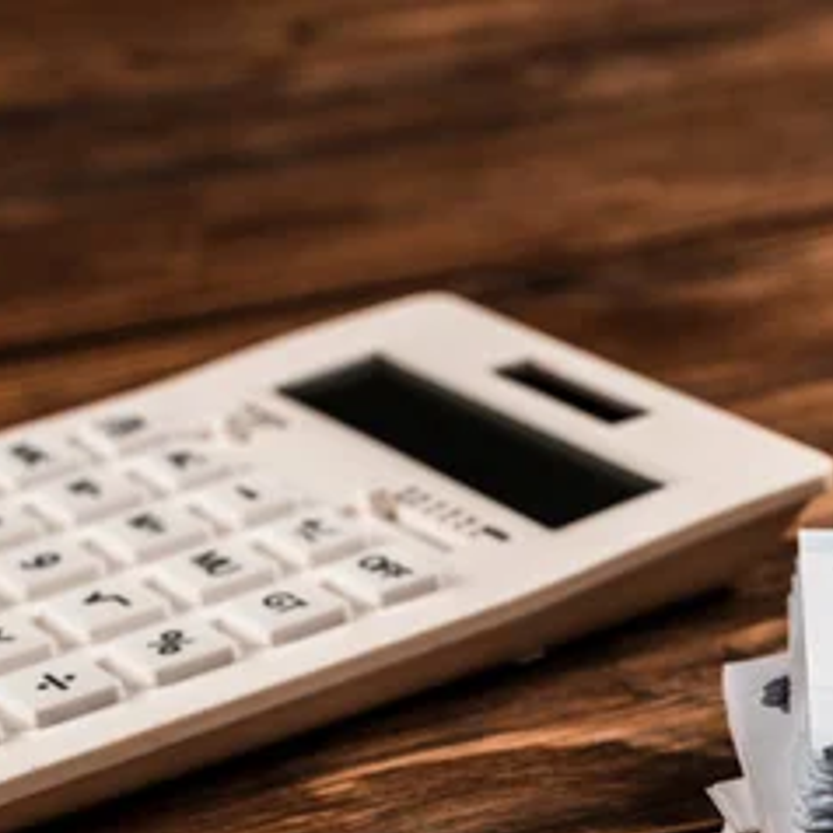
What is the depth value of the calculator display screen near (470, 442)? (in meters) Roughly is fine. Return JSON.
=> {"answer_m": 0.65}
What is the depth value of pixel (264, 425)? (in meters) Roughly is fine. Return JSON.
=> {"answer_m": 0.66}
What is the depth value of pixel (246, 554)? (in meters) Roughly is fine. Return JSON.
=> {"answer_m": 0.61}
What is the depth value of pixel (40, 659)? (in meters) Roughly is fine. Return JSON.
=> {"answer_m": 0.58}
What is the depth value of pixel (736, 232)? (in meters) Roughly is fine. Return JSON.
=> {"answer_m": 0.79}
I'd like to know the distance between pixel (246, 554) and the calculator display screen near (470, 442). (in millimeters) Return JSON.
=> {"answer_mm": 54}
